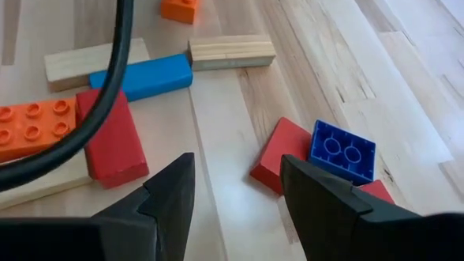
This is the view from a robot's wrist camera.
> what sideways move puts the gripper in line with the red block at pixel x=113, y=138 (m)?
Looks like 0.073 m to the left.
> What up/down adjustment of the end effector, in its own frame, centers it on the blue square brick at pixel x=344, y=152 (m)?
Shift 0.031 m down.
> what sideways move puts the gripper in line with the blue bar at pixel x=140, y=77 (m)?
Looks like 0.067 m to the left.
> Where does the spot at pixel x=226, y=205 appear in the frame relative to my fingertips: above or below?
The spot at pixel x=226, y=205 appears below the fingertips in the frame.
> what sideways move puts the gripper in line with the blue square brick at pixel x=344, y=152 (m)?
Looks like 0.083 m to the right.
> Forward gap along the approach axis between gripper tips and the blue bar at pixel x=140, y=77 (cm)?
Close to 9.8 cm.
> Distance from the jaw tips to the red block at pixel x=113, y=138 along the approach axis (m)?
About 0.046 m.
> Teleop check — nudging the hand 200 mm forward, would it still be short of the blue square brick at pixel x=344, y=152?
no
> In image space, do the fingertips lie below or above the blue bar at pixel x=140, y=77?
The fingertips appear below the blue bar at pixel x=140, y=77 in the frame.
